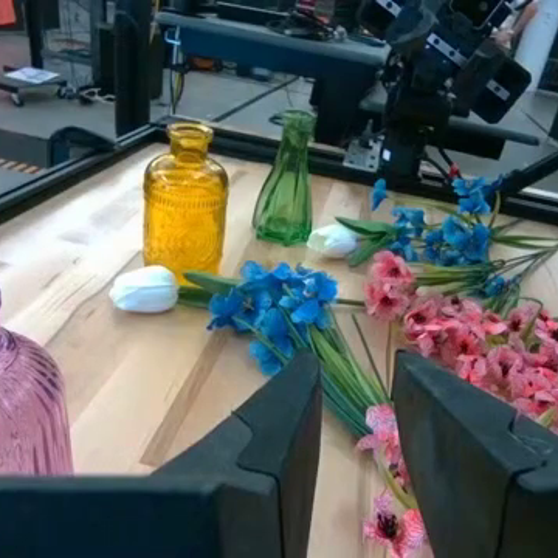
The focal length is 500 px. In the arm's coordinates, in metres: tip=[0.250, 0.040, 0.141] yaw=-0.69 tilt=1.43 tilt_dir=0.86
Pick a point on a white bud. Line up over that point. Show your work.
White bud: at (144, 287)
Going straight down, the gripper lands: below the image
Error right in the image ~ -0.116 m
Error up in the image ~ 0.228 m
Image right, in the arm's axes = (cos(yaw), sin(yaw)) = (cos(-0.69), sin(-0.69)) = (0.771, -0.637)
Image up, in the arm's axes = (-sin(yaw), cos(yaw)) = (0.637, 0.771)
Move = error right * image right + error up * image up = -0.116 * (0.771, -0.637) + 0.228 * (0.637, 0.771) = (0.056, 0.250) m
Target = tip + move = (0.250, 0.040) + (0.056, 0.250) = (0.306, 0.290) m
Distance to move = sqrt(0.056**2 + 0.250**2) = 0.256 m
Lined up before moving (within 0.02 m)? 0.256 >= 0.02, so no
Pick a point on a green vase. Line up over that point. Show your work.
Green vase: at (282, 211)
Going straight down, the gripper lands: below the image
Error right in the image ~ -0.028 m
Error up in the image ~ 0.394 m
Image right, in the arm's axes = (cos(yaw), sin(yaw)) = (cos(-0.69), sin(-0.69)) = (0.771, -0.637)
Image up, in the arm's axes = (-sin(yaw), cos(yaw)) = (0.637, 0.771)
Move = error right * image right + error up * image up = -0.028 * (0.771, -0.637) + 0.394 * (0.637, 0.771) = (0.229, 0.322) m
Target = tip + move = (0.250, 0.040) + (0.229, 0.322) = (0.479, 0.362) m
Distance to move = sqrt(0.229**2 + 0.322**2) = 0.395 m
Lined up before moving (within 0.02 m)? 0.395 >= 0.02, so no
